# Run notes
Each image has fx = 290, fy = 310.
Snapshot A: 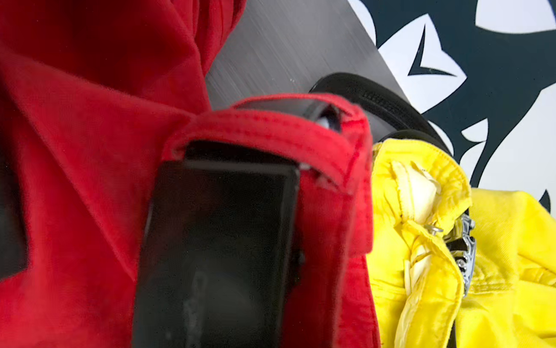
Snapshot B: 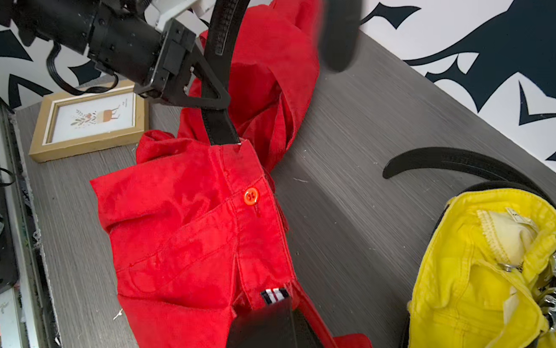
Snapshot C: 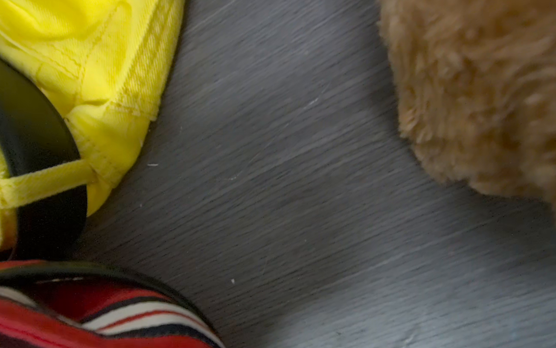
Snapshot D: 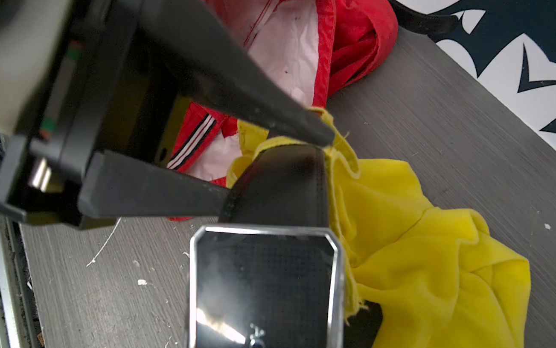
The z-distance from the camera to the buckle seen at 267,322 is seven centimetres.
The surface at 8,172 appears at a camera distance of nine centimetres.
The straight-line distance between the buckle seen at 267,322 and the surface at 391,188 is twenty-five centimetres.
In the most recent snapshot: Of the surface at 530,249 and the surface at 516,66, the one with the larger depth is the surface at 516,66.
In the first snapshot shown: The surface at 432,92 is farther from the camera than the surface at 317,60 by eleven centimetres.
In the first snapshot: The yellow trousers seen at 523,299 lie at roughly twenty-nine centimetres from the camera.
